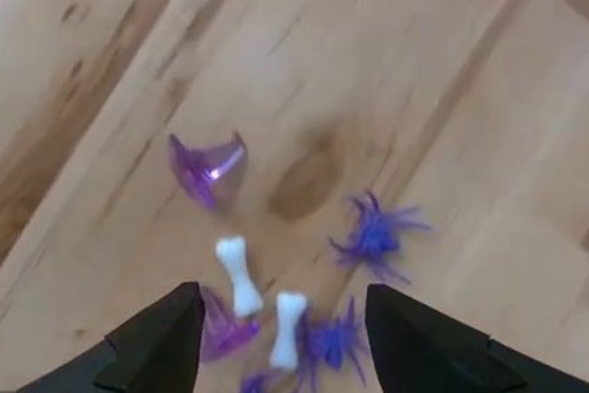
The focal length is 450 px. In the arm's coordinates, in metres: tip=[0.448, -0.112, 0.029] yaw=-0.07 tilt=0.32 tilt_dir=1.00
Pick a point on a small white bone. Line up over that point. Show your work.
Small white bone: at (229, 245)
Where the gripper would land: (263, 281)
Gap right in the image ≈ -0.012 m
Gap up in the image ≈ 0.011 m
Image right, in the arm's axes = (cos(yaw), sin(yaw)) = (cos(-0.07), sin(-0.07)) = (0.998, -0.070)
Image up, in the arm's axes = (-sin(yaw), cos(yaw)) = (0.070, 0.998)
Move = gap right × image right + gap up × image up = -0.012 × (0.998, -0.070) + 0.011 × (0.070, 0.998) = (-0.011, 0.012) m
Target = tip + move = (0.448, -0.112) + (-0.011, 0.012) = (0.437, -0.100) m
Distance to move = √((-0.011)² + 0.012²) = 0.016 m
Lined up before moving (within 0.02 m)? 0.016 < 0.02, so yes
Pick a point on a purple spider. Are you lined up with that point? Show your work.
Purple spider: at (373, 240)
Where the gripper would land: (263, 281)
Gap right in the image ≈ 0.037 m
Gap up in the image ≈ 0.013 m
Image right, in the arm's axes = (cos(yaw), sin(yaw)) = (cos(-0.07), sin(-0.07)) = (0.998, -0.070)
Image up, in the arm's axes = (-sin(yaw), cos(yaw)) = (0.070, 0.998)
Move = gap right × image right + gap up × image up = 0.037 × (0.998, -0.070) + 0.013 × (0.070, 0.998) = (0.038, 0.010) m
Target = tip + move = (0.448, -0.112) + (0.038, 0.010) = (0.486, -0.102) m
Distance to move = √(0.038² + 0.010²) = 0.039 m
Lined up (within 0.02 m)? 0.039 ≥ 0.02, so no
